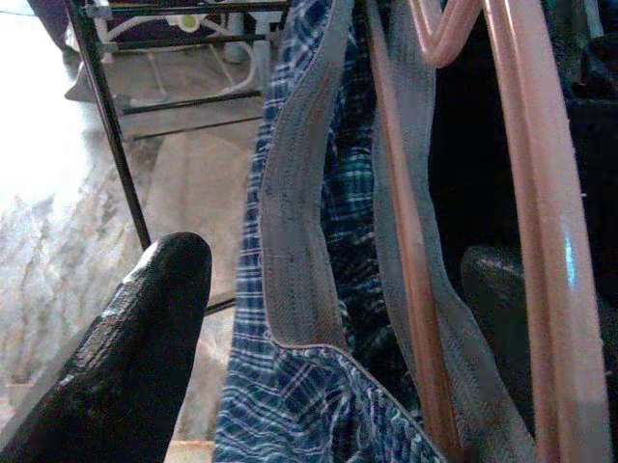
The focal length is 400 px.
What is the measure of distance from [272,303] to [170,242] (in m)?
0.07

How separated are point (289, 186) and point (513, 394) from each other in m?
0.11

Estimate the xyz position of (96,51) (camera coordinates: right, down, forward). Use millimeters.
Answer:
(-305, -253, 535)

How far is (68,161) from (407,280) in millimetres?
1193

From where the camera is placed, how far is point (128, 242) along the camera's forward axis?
910 millimetres

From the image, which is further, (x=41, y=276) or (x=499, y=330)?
(x=41, y=276)

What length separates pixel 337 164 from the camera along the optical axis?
6.53 inches

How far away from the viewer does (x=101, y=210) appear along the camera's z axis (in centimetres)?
95.8

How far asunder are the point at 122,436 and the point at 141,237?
25.92 inches

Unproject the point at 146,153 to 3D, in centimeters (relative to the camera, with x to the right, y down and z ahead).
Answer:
(-48.4, -22.8, 110.9)

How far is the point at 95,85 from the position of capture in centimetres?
54.8

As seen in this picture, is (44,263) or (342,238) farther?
(44,263)

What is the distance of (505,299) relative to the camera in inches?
3.24

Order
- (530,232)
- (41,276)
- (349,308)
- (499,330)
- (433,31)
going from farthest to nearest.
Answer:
(41,276), (349,308), (433,31), (499,330), (530,232)

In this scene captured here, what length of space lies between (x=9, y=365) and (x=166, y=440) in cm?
84.5

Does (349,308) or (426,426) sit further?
(349,308)

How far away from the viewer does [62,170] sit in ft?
3.38

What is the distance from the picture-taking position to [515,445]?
9.1 cm

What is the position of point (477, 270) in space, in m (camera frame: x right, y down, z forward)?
(0.038, 0.009, 0.092)

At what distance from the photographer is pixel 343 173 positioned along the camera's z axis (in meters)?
0.16

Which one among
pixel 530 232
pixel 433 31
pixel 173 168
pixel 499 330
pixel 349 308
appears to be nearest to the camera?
pixel 530 232

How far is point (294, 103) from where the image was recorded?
0.512ft

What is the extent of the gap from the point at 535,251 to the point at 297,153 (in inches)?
4.49
